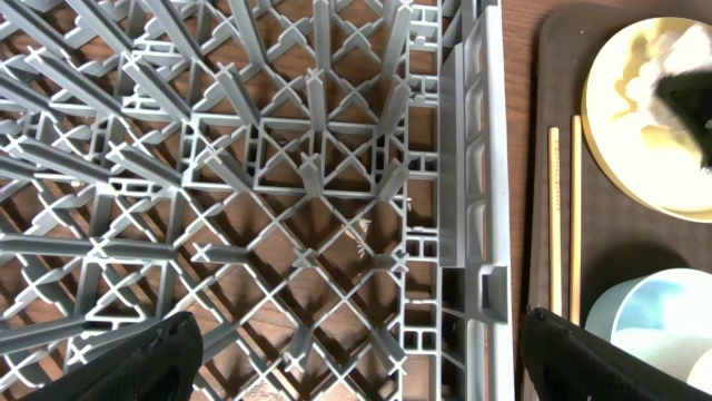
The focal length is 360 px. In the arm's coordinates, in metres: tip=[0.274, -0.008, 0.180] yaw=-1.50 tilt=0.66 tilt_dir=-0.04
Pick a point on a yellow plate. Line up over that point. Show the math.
Yellow plate: pixel (649, 159)
Spot straight below the gripper: (335, 295)
Gap right in the image ≈ 0.272 m
Gap up in the image ≈ 0.116 m
Image right, in the arm's axes = (cos(yaw), sin(yaw)) = (cos(-1.50), sin(-1.50)) = (0.071, -0.997)
Image up, in the arm's axes = (-sin(yaw), cos(yaw)) = (0.997, 0.071)
Move = gap right × image right + gap up × image up = 0.272 × (0.071, -0.997) + 0.116 × (0.997, 0.071) = (0.135, -0.263) m
Target = tip + move = (0.274, -0.008) + (0.135, -0.263) = (0.409, -0.271) m
Distance to move = √(0.135² + (-0.263)²) = 0.296 m
Lined up already (within 0.02 m)? 0.296 ≥ 0.02, so no
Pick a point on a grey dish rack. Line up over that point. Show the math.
Grey dish rack: pixel (465, 87)
Spot straight below the gripper: (335, 295)
Gap right in the image ≈ 0.085 m
Gap up in the image ≈ 0.143 m
Image right, in the arm's axes = (cos(yaw), sin(yaw)) = (cos(-1.50), sin(-1.50)) = (0.071, -0.997)
Image up, in the arm's axes = (-sin(yaw), cos(yaw)) = (0.997, 0.071)
Move = gap right × image right + gap up × image up = 0.085 × (0.071, -0.997) + 0.143 × (0.997, 0.071) = (0.149, -0.075) m
Target = tip + move = (0.274, -0.008) + (0.149, -0.075) = (0.423, -0.083) m
Distance to move = √(0.149² + (-0.075)²) = 0.167 m
Lined up already (within 0.02 m)? 0.167 ≥ 0.02, so no
